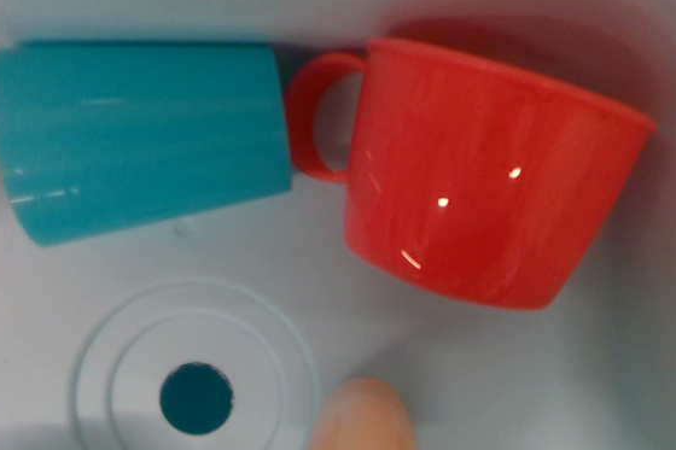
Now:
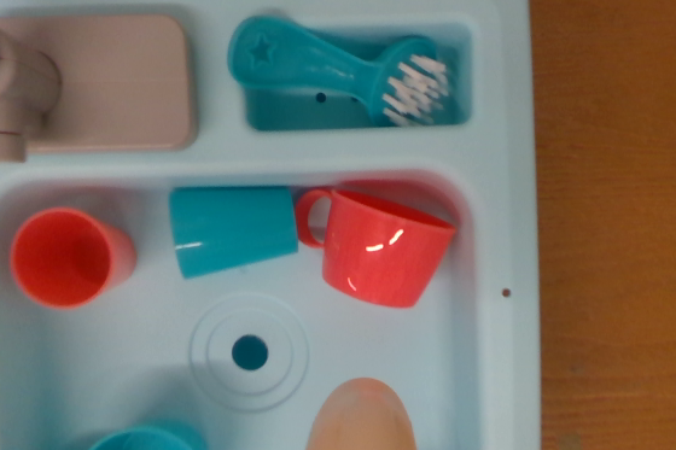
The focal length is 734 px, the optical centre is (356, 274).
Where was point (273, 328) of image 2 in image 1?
[243, 350]
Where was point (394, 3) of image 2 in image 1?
out of view
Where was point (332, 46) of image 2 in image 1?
out of view
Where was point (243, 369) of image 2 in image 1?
[183, 434]
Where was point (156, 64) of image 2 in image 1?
out of view
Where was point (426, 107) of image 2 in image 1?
out of view
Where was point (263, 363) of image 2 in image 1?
[224, 421]
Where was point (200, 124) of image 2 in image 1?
out of view
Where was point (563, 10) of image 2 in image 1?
out of view
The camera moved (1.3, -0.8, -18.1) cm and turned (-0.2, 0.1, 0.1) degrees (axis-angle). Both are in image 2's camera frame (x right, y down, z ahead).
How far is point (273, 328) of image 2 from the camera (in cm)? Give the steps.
In image 1: (243, 350)
Lens distortion: small
Corrected for the turn = (243, 350) rotated by (0.2, -0.1, -0.1) degrees = (242, 348)
Disparity in x = 242 - 273 = -31 px
Pixels from centre = 242 - 356 = -114 px
Depth = (focal length * move right - pixels from centre * move ahead) / disparity = (734 * 1.3 - (-114) * (-18.1)) / (-31) = (954.2 - 2063.4) / (-31) = -1109.2 / (-31) = 35.8 cm
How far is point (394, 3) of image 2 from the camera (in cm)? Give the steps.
In image 1: out of view, so can't triangulate
Depth by eye ≈ 29.5 cm
